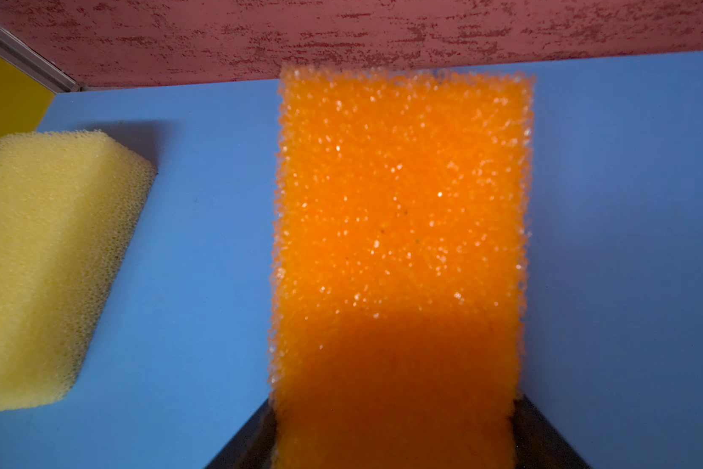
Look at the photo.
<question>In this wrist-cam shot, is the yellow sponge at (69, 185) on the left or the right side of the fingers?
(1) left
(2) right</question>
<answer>1</answer>
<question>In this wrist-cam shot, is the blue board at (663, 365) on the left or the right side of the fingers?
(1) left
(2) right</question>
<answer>2</answer>
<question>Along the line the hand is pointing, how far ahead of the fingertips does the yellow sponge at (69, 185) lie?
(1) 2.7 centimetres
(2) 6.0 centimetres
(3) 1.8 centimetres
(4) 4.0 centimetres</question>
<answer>2</answer>
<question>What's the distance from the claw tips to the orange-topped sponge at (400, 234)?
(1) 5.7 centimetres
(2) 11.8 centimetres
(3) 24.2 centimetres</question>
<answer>1</answer>
